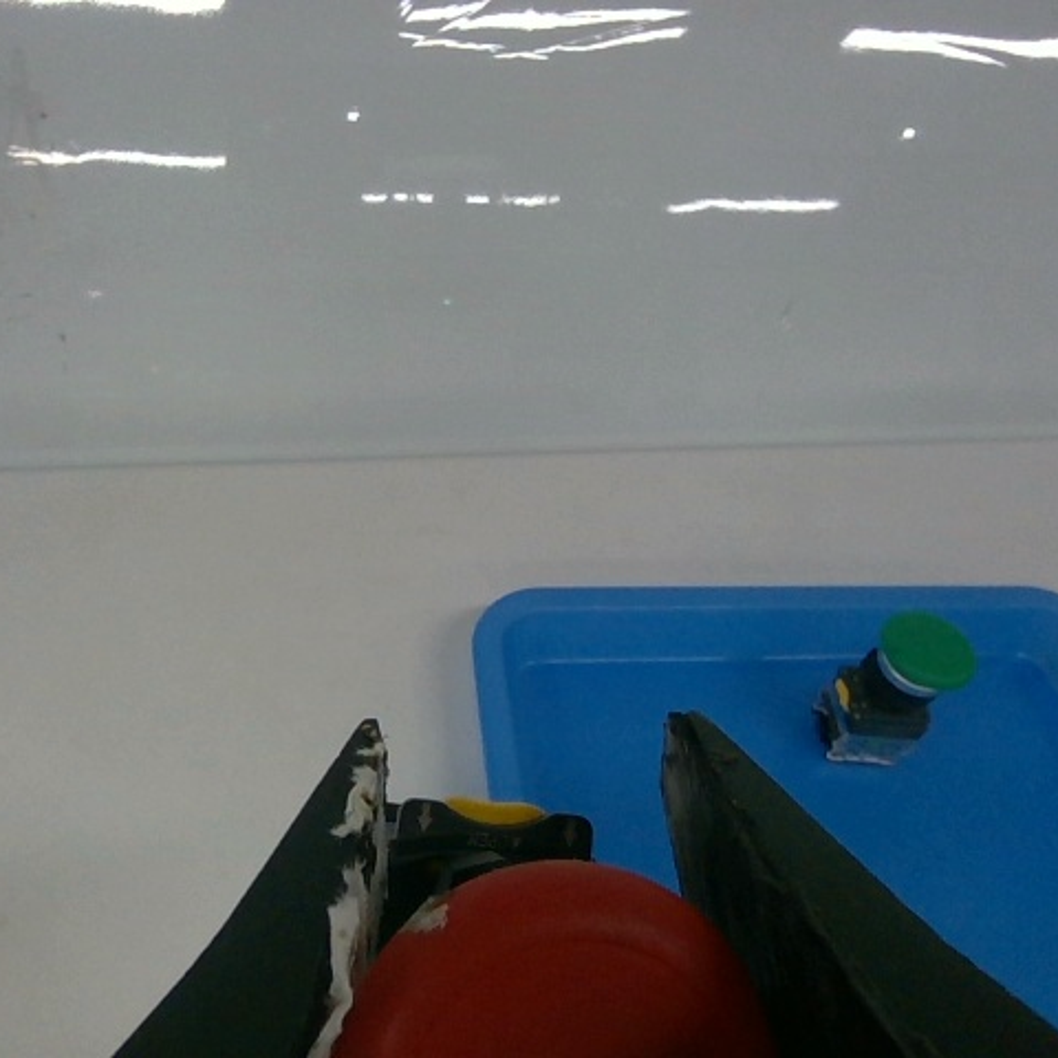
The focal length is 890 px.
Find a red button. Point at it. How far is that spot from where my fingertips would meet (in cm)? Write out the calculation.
Where the fingertips would meet: pixel (531, 753), depth: about 10.0 cm
Red button: pixel (554, 970), depth: about 7.1 cm
Ahead = object depth - fingertip depth = 7.1 - 10.0 = -2.9 cm
Right of the fingertips: about -0.1 cm
Down from the fingertips: about 1.1 cm
Total distance = sqrt(ahead^2 + right^2 + down^2) = sqrt((-2.9)^2 + (-0.1)^2 + 1.1^2) = 3.1 cm
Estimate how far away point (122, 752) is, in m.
0.394
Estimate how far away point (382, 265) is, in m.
0.495
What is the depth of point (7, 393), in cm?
49.6
